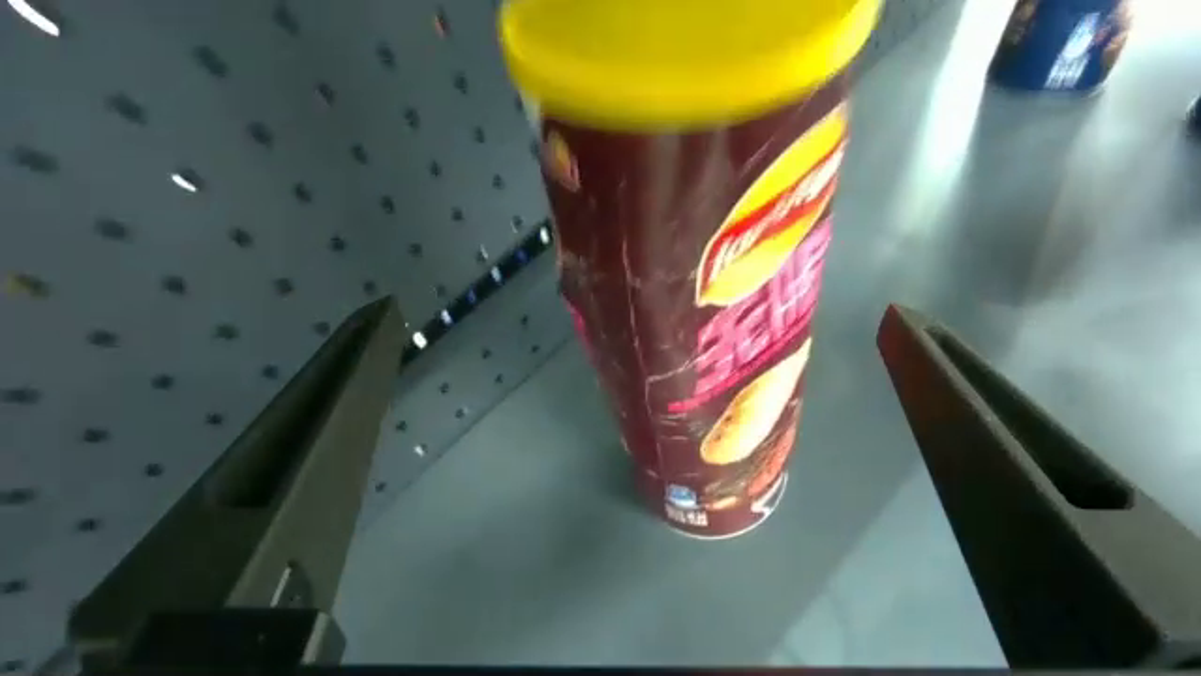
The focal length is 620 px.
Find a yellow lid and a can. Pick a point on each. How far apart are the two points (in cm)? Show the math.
Yellow lid: at (627, 64), depth ≈ 11.5 cm
Can: at (1057, 55), depth ≈ 36.4 cm
Difference in the image plane ≈ 29.2 cm
Depth difference = 36.4 - 11.5 = 24.9 cm
Total distance = √(difference in the image plane² + depth difference²) = √(29.2² + 24.9²) = 38.4 cm
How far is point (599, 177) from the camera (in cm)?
13.0
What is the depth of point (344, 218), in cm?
23.4
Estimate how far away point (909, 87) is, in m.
0.442
